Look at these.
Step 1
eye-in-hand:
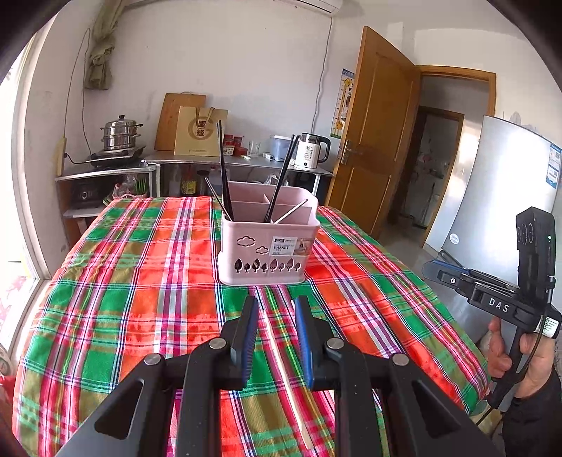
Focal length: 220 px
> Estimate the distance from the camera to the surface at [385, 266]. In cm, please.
46.6
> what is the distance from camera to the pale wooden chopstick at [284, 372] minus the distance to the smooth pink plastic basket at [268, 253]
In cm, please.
-10.8
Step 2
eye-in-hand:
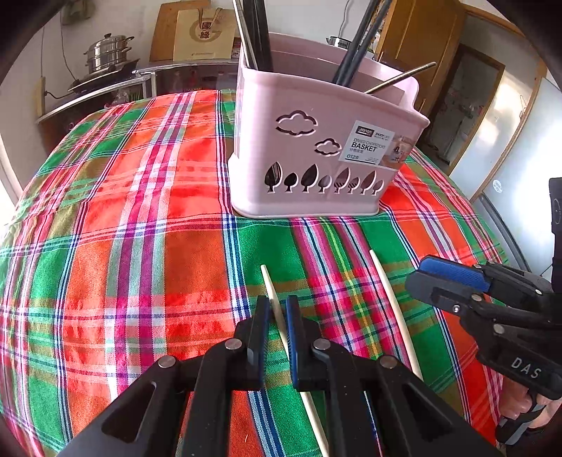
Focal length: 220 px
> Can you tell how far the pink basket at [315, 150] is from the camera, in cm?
13.4
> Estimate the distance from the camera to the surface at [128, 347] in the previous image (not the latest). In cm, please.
19.3
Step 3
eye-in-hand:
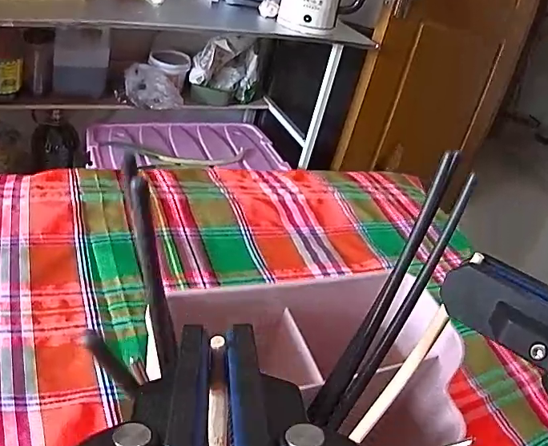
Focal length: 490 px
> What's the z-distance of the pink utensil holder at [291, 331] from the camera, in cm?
24.0
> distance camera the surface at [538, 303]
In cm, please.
13.1
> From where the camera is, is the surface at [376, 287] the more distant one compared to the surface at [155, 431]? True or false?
true
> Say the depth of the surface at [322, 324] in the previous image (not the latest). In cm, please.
12.7
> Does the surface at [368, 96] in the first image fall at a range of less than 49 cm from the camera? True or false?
false
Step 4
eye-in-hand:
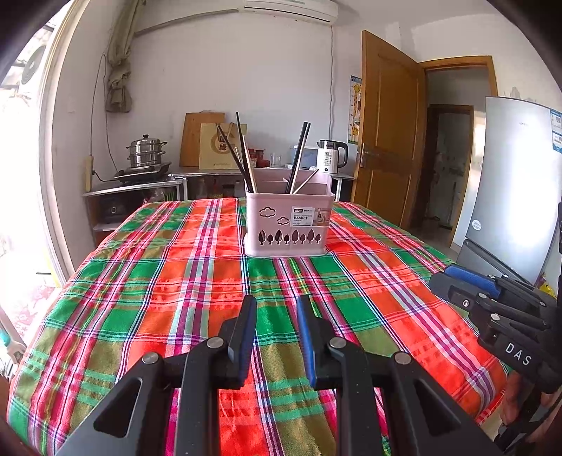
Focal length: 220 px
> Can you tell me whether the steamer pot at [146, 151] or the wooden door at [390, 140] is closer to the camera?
steamer pot
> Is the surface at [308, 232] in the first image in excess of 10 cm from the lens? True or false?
true
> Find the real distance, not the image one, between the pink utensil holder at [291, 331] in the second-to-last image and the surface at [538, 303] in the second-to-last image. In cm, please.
13.3
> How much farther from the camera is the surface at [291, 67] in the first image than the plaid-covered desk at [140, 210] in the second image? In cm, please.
111.9
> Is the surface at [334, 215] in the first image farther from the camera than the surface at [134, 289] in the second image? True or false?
true
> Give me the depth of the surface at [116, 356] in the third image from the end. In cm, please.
8.7
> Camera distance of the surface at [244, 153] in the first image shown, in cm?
144.9
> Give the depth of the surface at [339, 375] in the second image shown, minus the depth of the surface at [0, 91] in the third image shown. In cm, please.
-111.7
